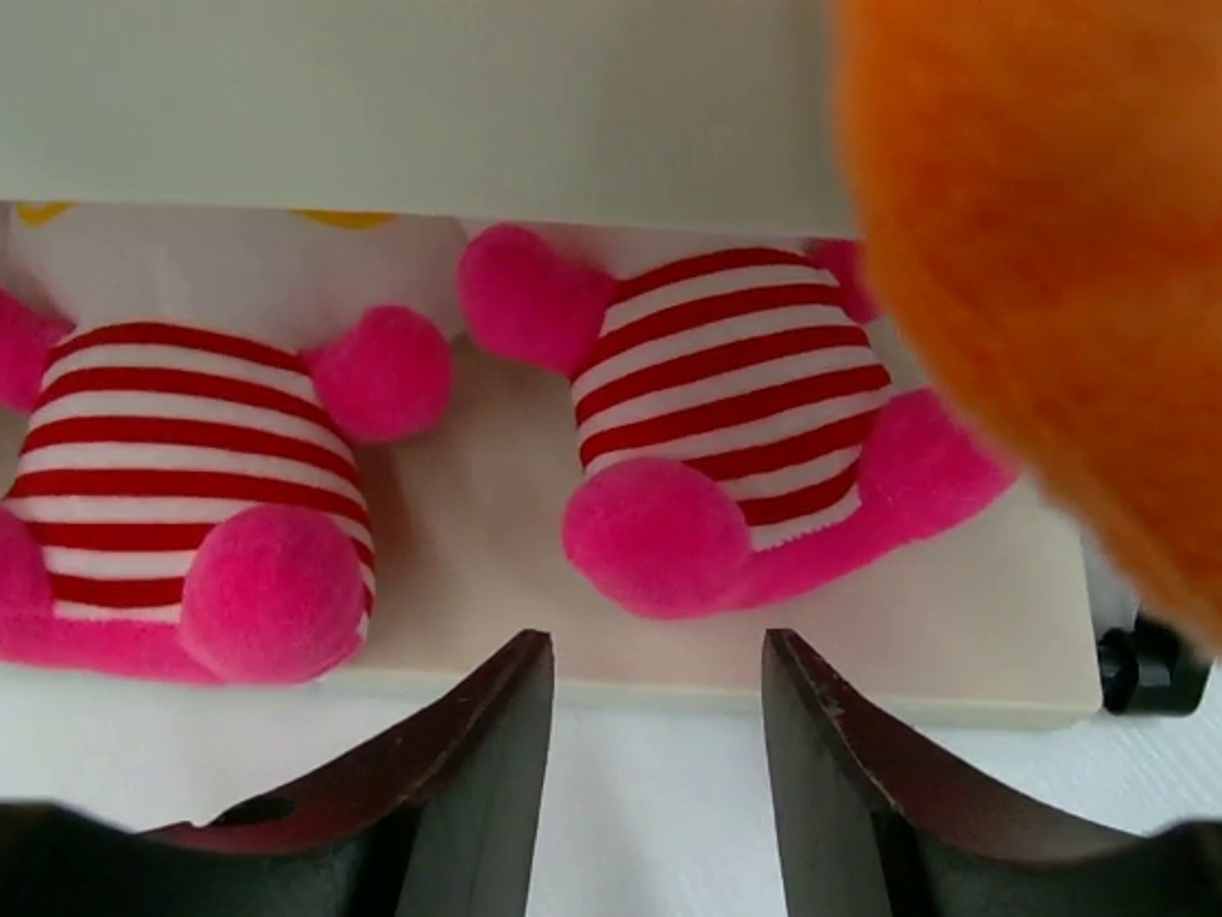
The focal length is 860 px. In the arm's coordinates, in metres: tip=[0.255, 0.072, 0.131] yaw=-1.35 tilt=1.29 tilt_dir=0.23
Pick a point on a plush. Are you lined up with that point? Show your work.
Plush: pixel (195, 359)
Spot straight below the gripper: (675, 758)
Error right in the picture ~ -0.111 m
Error up in the picture ~ 0.077 m
Picture right, in the arm's axes = (cos(yaw), sin(yaw)) = (cos(-1.35), sin(-1.35)) = (0.219, -0.976)
Picture up, in the arm's axes = (-sin(yaw), cos(yaw)) = (0.976, 0.219)
Move = error right * picture right + error up * picture up = -0.111 * (0.219, -0.976) + 0.077 * (0.976, 0.219) = (0.051, 0.125) m
New position = tip + move = (0.255, 0.072) + (0.051, 0.125) = (0.306, 0.197) m
Distance to move = sqrt(0.051**2 + 0.125**2) = 0.135 m
Lined up (within 0.02 m)? 0.135 >= 0.02, so no
